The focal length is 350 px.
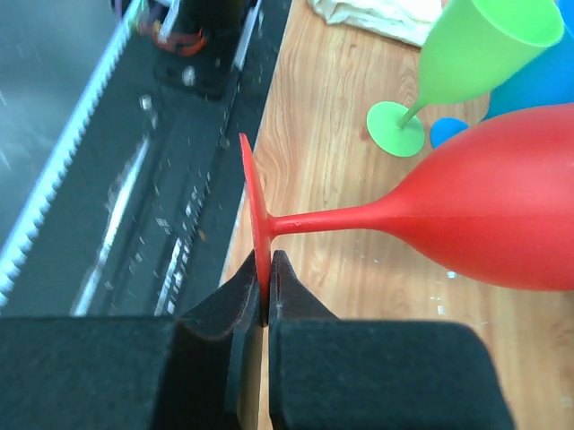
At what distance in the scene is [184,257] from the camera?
0.956 feet

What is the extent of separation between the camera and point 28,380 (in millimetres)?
30

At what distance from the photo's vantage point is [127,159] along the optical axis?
0.999 feet

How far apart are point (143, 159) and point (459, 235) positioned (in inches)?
10.59

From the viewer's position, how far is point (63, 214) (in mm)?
275

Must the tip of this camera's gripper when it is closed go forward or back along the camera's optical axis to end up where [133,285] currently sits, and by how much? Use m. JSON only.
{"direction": "forward", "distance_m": 0.124}

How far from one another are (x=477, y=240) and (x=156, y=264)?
23.8cm

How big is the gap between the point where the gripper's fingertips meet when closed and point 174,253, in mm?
166

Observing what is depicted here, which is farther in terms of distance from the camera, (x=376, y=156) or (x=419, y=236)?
(x=376, y=156)

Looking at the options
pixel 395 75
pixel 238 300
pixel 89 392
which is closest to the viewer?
pixel 89 392

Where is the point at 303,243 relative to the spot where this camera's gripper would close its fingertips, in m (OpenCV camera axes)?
(0.024, 0.009, 0.175)

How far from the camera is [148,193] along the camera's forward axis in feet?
0.99

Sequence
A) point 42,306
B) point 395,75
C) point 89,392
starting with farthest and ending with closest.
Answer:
point 395,75
point 42,306
point 89,392

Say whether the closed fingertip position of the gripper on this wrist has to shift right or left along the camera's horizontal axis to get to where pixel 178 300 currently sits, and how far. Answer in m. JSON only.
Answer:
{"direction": "left", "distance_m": 0.079}

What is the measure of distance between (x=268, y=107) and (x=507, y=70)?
8.43 inches

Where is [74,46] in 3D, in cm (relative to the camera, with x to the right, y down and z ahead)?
(-20.1, -16.0, 33.1)

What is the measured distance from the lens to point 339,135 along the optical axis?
37.9cm

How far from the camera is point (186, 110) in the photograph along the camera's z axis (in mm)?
339

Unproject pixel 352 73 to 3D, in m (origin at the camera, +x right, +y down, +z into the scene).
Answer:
(0.081, -0.167, 0.418)

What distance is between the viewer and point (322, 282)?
12.40 inches

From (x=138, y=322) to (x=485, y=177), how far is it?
125 mm

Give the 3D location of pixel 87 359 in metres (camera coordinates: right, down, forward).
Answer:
(-0.018, 0.013, 0.031)

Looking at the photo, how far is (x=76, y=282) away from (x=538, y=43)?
1.313ft

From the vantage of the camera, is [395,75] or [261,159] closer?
[261,159]

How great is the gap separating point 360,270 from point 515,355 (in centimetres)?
17.9

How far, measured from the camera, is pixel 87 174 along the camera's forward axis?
0.29m

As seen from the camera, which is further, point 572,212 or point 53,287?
point 53,287
